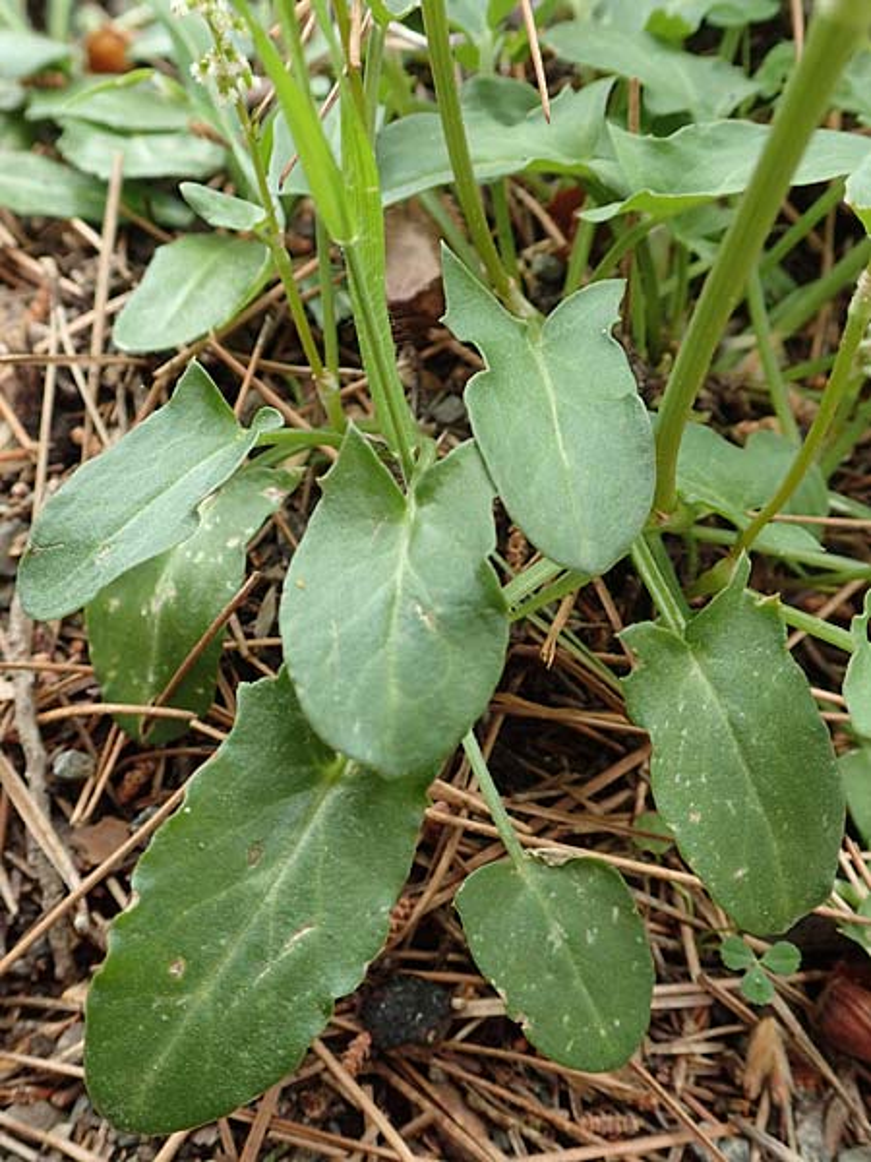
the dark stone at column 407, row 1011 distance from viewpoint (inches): 10.7
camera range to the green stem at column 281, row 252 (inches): 11.1
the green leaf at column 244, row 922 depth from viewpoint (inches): 9.7
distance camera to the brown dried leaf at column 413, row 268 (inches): 13.2
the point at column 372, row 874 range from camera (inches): 9.7
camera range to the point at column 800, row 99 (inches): 8.3
